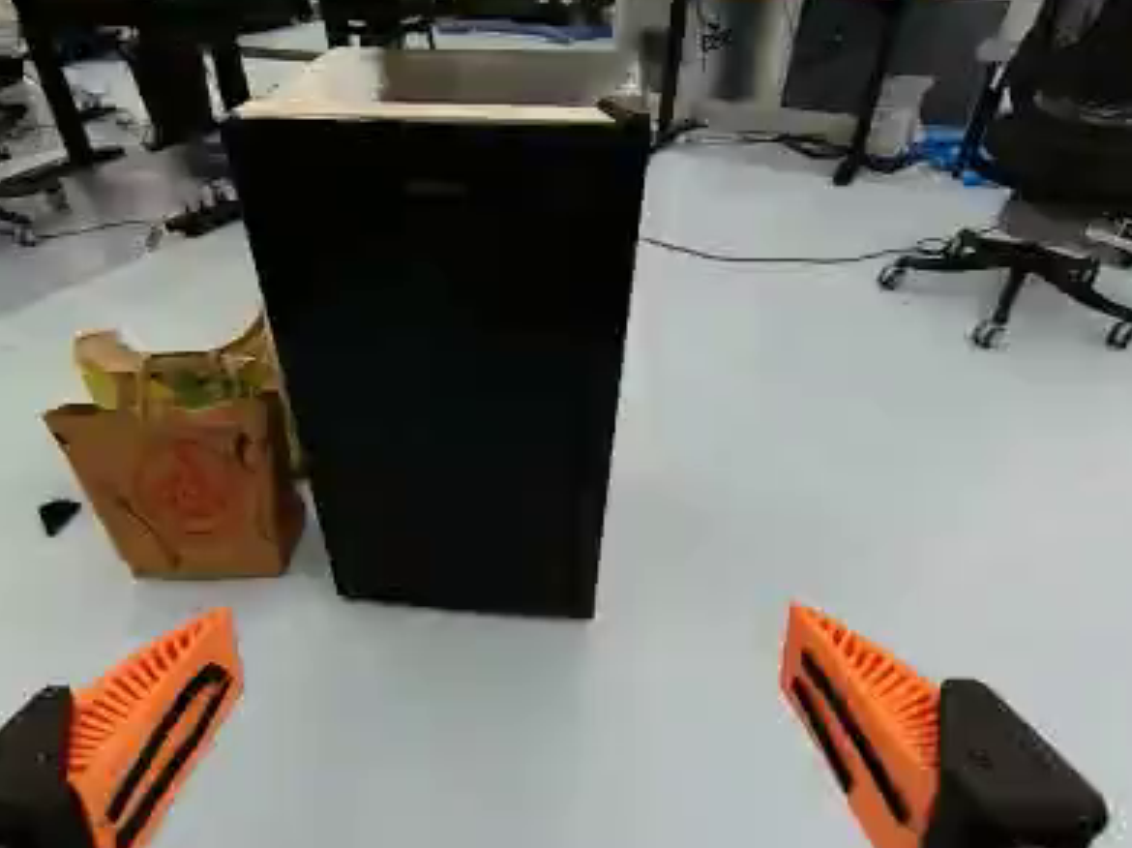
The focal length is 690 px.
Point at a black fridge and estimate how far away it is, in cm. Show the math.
Location: (442, 358)
Edge pixels: (268, 314), (623, 353)
Size in the image = sqrt((623 - 268)^2 + (353 - 314)^2) = 357 px
Physical size: about 43.7 cm
Depth = focal length * physical size / size in the image = 690 * 43.7 / 357 = 84.5 cm
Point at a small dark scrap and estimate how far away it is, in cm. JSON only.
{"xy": [62, 518], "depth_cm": 135.5}
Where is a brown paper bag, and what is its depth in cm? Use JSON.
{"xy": [172, 489], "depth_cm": 116.3}
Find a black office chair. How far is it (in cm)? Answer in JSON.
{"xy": [1113, 68], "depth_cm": 148.6}
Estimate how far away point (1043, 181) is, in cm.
173.2
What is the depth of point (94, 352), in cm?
130.3
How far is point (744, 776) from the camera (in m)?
0.967
